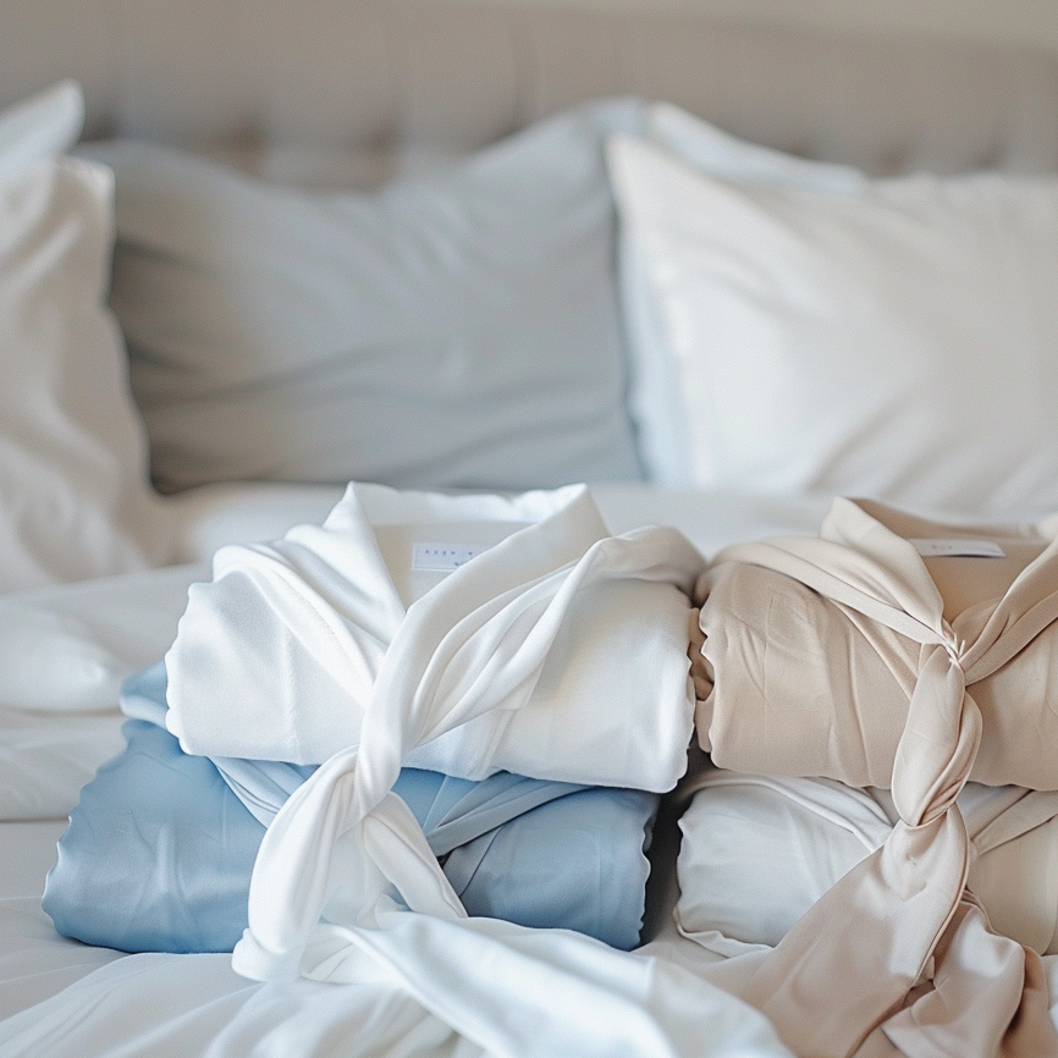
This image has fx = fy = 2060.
* **the beige fabric bundle at (1009, 874) z distance from camera:** 4.1 ft
* **lens-to-grey pillow at (381, 317) distance:** 6.7 ft
* **true distance the point at (15, 656) to the beige fabric bundle at (1009, 874):** 2.4 ft
